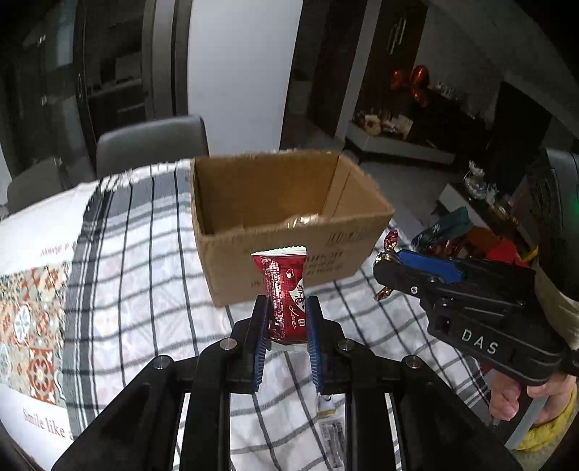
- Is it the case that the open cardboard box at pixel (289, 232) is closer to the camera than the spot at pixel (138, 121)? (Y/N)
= Y
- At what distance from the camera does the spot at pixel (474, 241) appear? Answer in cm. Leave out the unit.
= 46.4
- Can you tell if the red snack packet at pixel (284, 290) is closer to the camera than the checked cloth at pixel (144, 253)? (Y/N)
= Y
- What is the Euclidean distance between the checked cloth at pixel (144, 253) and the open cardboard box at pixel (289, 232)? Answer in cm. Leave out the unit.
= 28.2
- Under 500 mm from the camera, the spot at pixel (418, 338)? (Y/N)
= Y
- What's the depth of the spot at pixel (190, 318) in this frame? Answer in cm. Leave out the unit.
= 27.9
